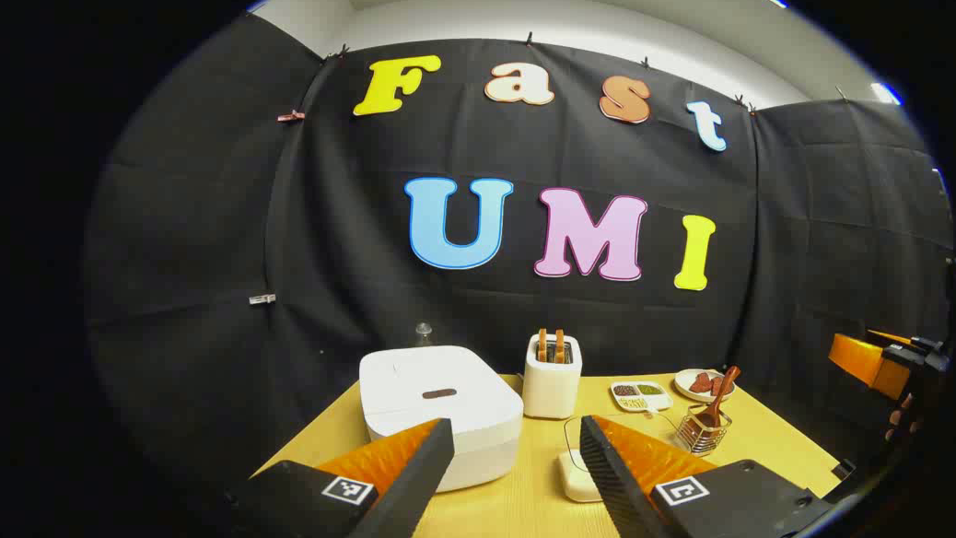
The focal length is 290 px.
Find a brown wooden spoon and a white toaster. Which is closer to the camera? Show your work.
Brown wooden spoon: pixel (719, 394), depth ≈ 46.5 cm
White toaster: pixel (553, 376), depth ≈ 59.2 cm
Depths: 46.5 < 59.2
Closer to the camera: brown wooden spoon
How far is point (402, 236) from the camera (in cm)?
83.5
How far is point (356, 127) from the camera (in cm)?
77.0
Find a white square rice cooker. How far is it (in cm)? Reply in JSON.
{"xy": [437, 406], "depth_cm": 34.7}
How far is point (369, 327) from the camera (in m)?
0.843
